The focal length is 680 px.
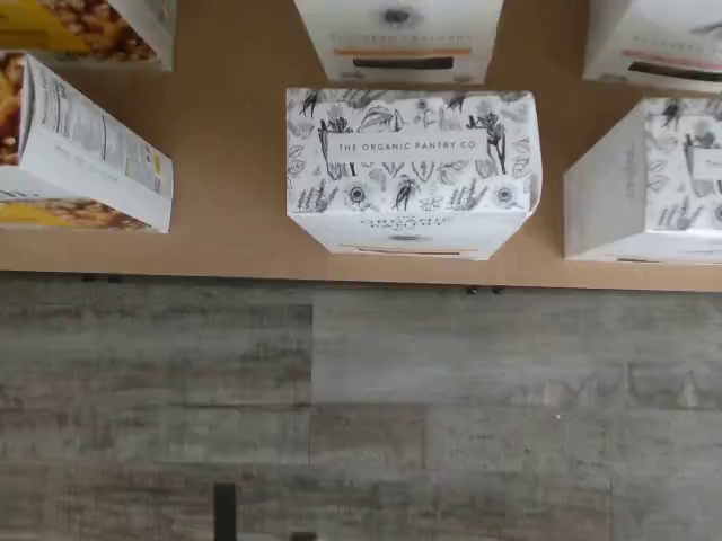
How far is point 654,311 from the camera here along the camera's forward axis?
56.5 cm

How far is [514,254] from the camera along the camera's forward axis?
0.505 m

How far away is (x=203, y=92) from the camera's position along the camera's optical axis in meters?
0.531

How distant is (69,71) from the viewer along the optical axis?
0.535 metres

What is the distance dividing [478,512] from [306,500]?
0.470 feet

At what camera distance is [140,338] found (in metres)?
0.594

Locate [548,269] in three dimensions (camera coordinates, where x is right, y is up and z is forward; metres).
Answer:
(0.132, 0.010, 0.504)

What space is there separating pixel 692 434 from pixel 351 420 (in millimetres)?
277

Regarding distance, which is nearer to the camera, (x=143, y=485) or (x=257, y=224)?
(x=257, y=224)

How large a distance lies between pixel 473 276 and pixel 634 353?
16.3cm

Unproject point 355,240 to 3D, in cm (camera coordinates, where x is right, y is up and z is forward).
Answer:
(-0.9, 2.6, 41.9)

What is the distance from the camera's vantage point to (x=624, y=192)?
356 mm

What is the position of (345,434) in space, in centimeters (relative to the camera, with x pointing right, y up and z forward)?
(-2.1, -12.8, 57.4)

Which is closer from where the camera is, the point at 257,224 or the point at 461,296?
the point at 257,224

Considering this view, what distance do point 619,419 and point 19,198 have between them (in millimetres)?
466

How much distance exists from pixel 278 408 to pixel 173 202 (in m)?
0.192

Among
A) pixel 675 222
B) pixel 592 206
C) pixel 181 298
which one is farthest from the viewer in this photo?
pixel 181 298

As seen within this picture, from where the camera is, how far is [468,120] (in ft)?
1.062

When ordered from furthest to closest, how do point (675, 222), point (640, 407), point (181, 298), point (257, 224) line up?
point (181, 298) > point (640, 407) > point (257, 224) > point (675, 222)

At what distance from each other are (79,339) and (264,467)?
0.197m

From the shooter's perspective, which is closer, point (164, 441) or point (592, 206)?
point (592, 206)

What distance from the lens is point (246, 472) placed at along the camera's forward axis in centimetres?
57.7

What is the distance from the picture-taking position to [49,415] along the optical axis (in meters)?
0.593
